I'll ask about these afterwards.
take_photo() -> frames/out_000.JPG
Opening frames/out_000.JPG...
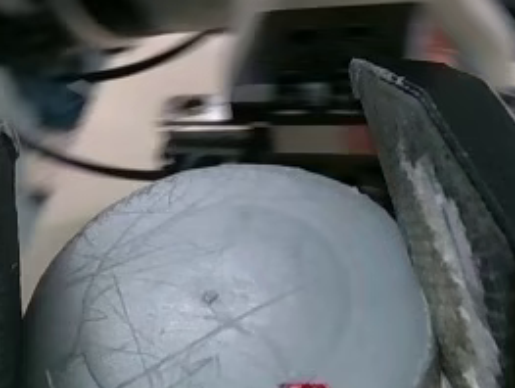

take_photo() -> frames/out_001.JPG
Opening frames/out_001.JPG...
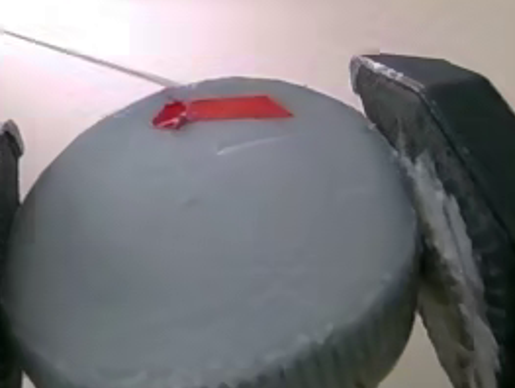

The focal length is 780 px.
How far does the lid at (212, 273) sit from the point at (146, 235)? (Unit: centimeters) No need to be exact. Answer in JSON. {"estimate_cm": 1}
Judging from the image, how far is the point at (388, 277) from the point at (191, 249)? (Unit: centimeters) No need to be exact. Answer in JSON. {"estimate_cm": 2}
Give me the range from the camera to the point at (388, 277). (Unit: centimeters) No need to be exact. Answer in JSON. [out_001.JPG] {"estimate_cm": 8}
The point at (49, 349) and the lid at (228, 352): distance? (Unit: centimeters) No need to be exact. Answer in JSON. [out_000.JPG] {"estimate_cm": 2}
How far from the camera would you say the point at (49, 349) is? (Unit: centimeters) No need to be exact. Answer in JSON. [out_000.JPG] {"estimate_cm": 9}
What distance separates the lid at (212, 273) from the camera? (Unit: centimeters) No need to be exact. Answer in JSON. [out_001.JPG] {"estimate_cm": 8}
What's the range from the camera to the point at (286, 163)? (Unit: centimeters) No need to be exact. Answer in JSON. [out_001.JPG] {"estimate_cm": 9}
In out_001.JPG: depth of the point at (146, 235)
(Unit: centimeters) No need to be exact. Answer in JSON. {"estimate_cm": 8}
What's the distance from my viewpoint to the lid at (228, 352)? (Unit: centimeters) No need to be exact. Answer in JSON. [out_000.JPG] {"estimate_cm": 9}
